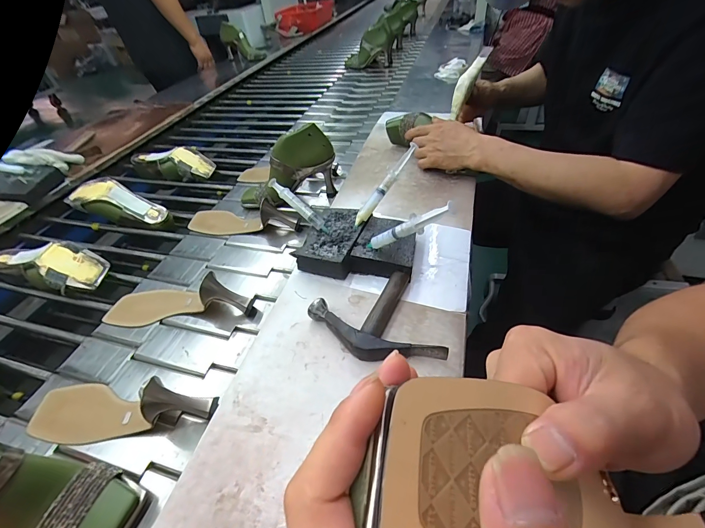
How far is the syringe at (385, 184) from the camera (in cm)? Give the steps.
Opposite edges: (416, 146), (354, 226)
Actual span ≈ 15.3 cm
Span in pixels = √((416 - 354)² + (226 - 146)²) = 101 px
Focal length ≈ 350 px
Distance = focal length · actual span / span in pixels = 350 · 15.3 / 101 = 53.0 cm
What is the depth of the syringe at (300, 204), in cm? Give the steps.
Opposite edges: (269, 180), (329, 232)
Actual span ≈ 12.3 cm
Span in pixels = √((329 - 269)² + (232 - 180)²) = 79 px
Distance = focal length · actual span / span in pixels = 350 · 12.3 / 79 = 54.5 cm
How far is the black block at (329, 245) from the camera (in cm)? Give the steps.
Opposite edges: (339, 208), (317, 275)
Actual span ≈ 10.8 cm
Span in pixels = √((339 - 317)² + (275 - 208)²) = 71 px
Distance = focal length · actual span / span in pixels = 350 · 10.8 / 71 = 53.2 cm
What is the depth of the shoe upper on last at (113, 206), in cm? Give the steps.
Opposite edges: (73, 191), (174, 226)
Actual span ≈ 23.0 cm
Span in pixels = √((174 - 73)² + (226 - 191)²) = 107 px
Distance = focal length · actual span / span in pixels = 350 · 23.0 / 107 = 75.2 cm
